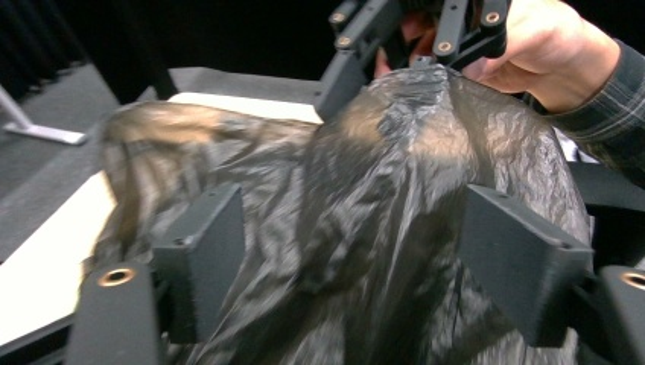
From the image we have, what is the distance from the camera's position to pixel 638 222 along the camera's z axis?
0.41 metres

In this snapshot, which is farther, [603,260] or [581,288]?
[603,260]

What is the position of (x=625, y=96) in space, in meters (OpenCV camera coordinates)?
(0.227, -0.065, 0.246)

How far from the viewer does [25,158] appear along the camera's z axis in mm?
1573

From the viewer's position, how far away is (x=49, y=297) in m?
0.37

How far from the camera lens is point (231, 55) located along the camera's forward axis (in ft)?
4.74

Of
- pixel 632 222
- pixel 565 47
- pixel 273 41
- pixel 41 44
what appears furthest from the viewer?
pixel 41 44

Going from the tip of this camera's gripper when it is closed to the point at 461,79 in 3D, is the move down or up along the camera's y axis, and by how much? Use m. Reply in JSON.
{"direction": "up", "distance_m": 0.050}

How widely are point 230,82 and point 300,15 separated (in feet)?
2.31

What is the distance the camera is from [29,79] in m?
1.99

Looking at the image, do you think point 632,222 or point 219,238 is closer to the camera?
point 219,238

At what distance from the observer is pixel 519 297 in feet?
0.25

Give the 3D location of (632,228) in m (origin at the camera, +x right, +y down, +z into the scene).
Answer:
(0.425, 0.063, 0.450)

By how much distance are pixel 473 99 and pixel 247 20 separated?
1.34 m

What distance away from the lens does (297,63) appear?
1360 millimetres

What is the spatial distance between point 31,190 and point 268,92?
1130mm

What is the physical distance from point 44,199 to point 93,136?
414 mm

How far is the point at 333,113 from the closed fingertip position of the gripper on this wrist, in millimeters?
70

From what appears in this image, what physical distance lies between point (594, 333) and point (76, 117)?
88.38 inches

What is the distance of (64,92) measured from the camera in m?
1.99

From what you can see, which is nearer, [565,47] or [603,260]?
[565,47]

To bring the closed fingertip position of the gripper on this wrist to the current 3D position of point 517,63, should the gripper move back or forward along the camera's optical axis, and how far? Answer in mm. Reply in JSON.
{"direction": "forward", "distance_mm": 102}

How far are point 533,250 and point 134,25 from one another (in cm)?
169.2

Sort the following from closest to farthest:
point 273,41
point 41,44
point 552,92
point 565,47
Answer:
point 565,47 < point 552,92 < point 273,41 < point 41,44

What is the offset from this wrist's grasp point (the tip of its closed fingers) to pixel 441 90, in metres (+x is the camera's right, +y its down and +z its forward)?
(0.041, -0.042, 0.030)

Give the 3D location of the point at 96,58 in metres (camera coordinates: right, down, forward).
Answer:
(-0.922, -0.507, 1.336)

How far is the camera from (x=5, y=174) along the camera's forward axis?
1.51 meters
